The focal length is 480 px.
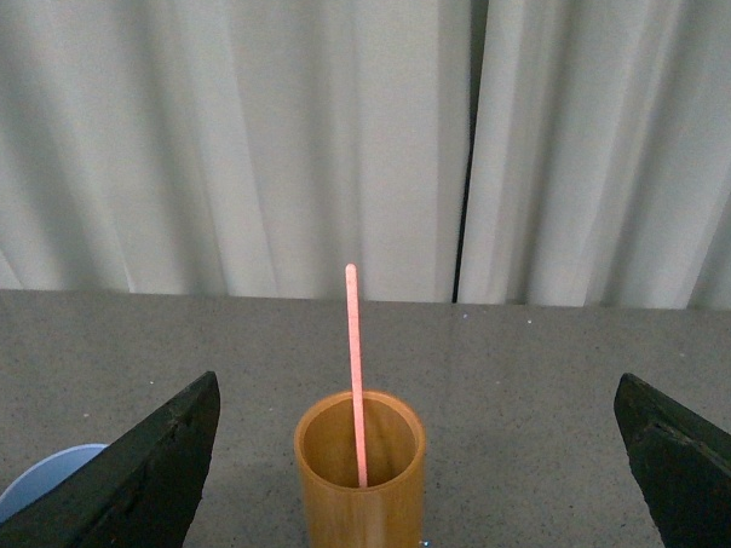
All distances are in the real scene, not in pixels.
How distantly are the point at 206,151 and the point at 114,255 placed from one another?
0.23 metres

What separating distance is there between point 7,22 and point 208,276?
0.37m

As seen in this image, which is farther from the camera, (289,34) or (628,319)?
(628,319)

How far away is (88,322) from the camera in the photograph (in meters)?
0.62

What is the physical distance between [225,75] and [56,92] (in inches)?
8.97

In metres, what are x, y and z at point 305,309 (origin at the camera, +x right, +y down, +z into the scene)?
(-0.079, 0.046, 0.639)

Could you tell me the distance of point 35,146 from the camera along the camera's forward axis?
0.61 meters

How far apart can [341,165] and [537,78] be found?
242mm

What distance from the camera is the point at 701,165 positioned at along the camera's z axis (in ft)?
1.80

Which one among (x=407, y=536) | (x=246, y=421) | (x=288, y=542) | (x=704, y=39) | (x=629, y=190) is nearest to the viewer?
(x=407, y=536)

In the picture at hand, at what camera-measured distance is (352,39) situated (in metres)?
0.51

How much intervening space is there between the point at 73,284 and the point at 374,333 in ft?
1.52

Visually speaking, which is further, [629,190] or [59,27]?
[629,190]

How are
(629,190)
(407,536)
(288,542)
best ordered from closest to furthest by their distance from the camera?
(407,536)
(288,542)
(629,190)

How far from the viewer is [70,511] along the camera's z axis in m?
0.06

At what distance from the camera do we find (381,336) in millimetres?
584

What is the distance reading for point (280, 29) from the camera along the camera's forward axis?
50.0 centimetres

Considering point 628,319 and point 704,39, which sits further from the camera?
point 628,319

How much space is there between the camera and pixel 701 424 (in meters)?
0.08

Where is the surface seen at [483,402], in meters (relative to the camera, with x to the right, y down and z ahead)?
(0.120, 0.130, 0.487)

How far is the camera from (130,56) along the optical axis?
53.0 centimetres

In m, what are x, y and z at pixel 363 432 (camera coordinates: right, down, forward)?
(-0.001, 0.102, 0.310)

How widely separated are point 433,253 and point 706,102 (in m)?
0.34
